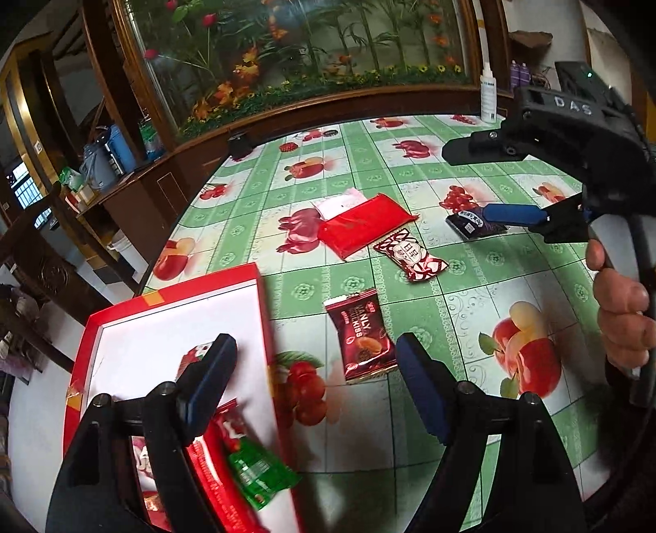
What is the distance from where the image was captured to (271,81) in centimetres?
102.0

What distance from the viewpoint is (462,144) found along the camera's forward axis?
0.117m

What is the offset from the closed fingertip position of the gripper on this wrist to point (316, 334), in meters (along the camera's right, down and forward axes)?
(0.001, 0.021, 0.079)

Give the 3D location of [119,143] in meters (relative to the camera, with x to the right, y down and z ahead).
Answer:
(-1.198, -0.765, 1.054)

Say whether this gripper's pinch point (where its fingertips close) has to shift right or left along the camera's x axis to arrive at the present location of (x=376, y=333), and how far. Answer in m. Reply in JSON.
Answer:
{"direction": "right", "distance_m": 0.047}

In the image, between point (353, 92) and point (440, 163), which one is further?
point (353, 92)

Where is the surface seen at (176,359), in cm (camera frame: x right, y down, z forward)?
(-13.7, 8.9, 21.0)

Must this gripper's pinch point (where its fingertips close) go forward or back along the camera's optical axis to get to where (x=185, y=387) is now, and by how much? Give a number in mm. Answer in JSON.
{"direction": "back", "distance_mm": 56}

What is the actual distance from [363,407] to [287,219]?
0.252 metres

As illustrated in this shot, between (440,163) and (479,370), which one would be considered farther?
(440,163)

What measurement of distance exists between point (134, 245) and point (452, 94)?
2180mm

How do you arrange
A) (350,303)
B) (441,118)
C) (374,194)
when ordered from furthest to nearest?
(441,118)
(374,194)
(350,303)

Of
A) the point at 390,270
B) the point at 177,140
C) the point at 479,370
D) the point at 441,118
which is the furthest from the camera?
the point at 177,140

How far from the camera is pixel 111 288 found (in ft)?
5.709

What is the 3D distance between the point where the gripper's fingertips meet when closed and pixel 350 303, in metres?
0.085

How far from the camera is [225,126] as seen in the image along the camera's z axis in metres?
1.108

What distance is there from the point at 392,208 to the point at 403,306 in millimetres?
125

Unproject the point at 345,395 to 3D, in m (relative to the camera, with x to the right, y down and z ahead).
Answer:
(0.021, 0.093, 0.168)

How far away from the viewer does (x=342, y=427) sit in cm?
15.2

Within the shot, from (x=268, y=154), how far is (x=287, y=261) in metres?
0.380

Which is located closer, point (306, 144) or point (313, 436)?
point (313, 436)

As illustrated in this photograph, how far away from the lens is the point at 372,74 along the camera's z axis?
98.7cm

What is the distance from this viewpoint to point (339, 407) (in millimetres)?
163

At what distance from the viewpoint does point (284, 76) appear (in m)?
1.008

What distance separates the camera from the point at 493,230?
22.6 cm

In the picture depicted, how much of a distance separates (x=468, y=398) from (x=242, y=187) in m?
0.472

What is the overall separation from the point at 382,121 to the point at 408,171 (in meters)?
0.289
